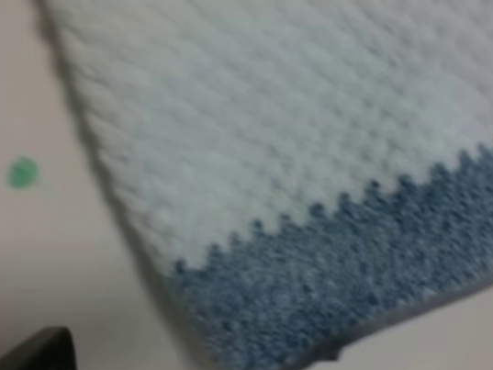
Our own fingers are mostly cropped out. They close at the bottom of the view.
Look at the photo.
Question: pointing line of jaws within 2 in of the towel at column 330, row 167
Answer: yes

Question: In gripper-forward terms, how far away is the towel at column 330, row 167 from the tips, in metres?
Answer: 0.045 m

